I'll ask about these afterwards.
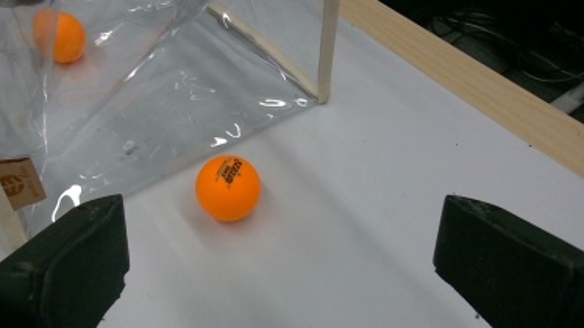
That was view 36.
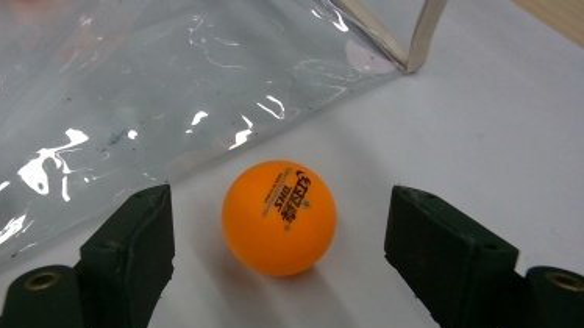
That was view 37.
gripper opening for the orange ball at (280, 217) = 1.5 inches
